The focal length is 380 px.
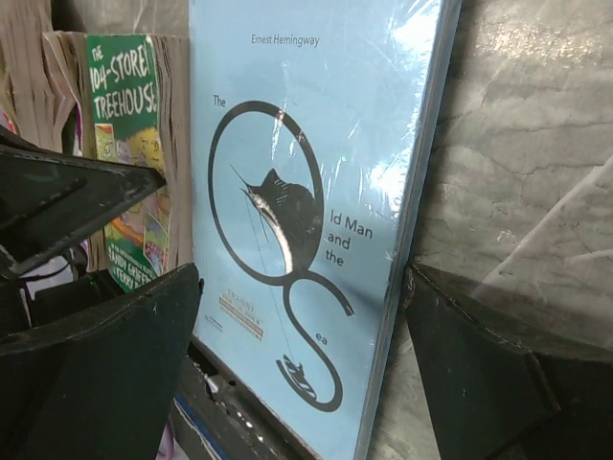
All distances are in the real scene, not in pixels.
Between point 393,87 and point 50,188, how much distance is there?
182 mm

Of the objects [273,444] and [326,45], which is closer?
[326,45]

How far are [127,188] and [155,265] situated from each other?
0.069 metres

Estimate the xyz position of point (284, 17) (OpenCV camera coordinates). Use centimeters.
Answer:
(-1.2, -8.7, 15.4)

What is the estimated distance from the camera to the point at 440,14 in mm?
111

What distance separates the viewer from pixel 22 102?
279 mm

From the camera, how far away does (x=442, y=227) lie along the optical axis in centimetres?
13.6

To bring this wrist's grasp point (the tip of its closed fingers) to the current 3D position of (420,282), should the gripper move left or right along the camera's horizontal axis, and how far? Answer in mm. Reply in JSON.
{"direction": "right", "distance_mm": 42}

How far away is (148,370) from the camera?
105 mm

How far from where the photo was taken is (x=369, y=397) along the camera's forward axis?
0.529 ft

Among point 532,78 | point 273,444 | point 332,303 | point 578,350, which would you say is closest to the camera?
point 578,350

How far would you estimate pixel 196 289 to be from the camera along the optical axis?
0.146 meters

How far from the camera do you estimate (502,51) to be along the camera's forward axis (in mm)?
111

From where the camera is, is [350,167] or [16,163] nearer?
[350,167]

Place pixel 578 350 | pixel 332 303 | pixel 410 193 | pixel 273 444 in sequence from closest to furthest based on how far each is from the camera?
1. pixel 578 350
2. pixel 410 193
3. pixel 332 303
4. pixel 273 444

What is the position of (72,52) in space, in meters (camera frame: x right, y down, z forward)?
(-0.181, -0.132, 0.279)

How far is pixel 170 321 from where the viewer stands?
0.394 ft

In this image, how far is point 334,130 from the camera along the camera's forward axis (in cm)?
14.6

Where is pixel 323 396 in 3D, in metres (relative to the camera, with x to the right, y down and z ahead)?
(0.005, 0.082, 0.182)

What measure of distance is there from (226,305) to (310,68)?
0.483ft

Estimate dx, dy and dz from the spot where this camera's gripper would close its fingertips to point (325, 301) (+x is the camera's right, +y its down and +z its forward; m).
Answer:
(0.010, 0.014, 0.018)

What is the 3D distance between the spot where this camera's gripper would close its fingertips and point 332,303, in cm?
2.5

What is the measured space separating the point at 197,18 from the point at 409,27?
0.417 ft

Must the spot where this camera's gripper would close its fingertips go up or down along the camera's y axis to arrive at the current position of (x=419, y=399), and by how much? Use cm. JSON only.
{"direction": "down", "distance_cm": 5.4}

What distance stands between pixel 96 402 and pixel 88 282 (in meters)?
0.384

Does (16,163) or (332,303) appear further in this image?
(16,163)

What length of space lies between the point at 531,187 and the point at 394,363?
93 millimetres
